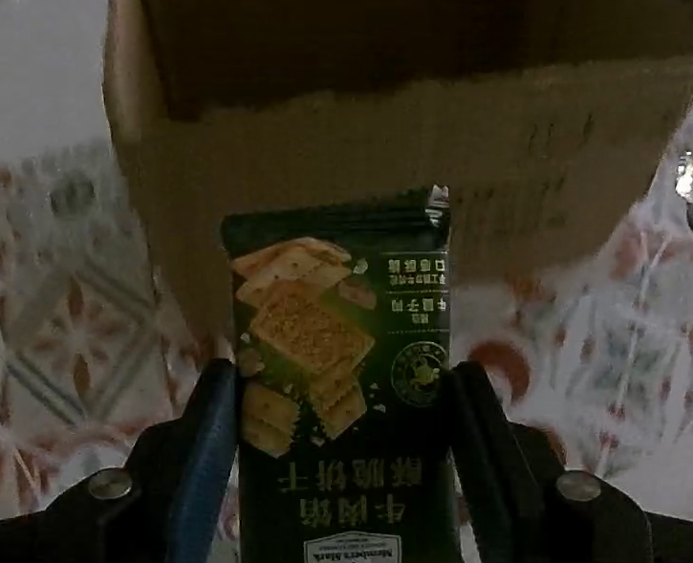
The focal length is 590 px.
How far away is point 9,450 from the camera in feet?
0.845

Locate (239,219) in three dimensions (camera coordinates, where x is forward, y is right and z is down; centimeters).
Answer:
(12.9, -2.4, -1.4)

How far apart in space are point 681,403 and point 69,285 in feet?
1.126

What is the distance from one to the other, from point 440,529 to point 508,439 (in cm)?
3.6

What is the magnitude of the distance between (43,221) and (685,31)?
361 millimetres

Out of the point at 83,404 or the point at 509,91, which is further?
the point at 83,404

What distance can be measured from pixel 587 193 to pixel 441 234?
0.156 meters

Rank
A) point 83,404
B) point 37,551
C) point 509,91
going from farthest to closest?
point 83,404, point 509,91, point 37,551

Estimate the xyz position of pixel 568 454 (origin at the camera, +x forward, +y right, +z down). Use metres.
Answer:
(0.266, 0.108, 0.086)

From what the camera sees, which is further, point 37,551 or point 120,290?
point 120,290

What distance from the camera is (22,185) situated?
340 millimetres

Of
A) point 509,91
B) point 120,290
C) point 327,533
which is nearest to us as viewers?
point 327,533

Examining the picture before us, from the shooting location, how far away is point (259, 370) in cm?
11.8

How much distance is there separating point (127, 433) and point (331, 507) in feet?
0.606

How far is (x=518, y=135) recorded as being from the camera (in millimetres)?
200

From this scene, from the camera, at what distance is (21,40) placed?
0.420 metres

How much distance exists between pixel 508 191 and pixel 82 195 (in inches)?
10.00

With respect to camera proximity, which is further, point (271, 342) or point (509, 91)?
point (509, 91)

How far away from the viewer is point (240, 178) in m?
0.185

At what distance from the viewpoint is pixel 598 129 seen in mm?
208

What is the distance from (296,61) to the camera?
1.049 feet

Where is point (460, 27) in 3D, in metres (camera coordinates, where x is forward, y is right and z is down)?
(0.324, 0.069, -0.151)

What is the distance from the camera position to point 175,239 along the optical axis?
204 millimetres
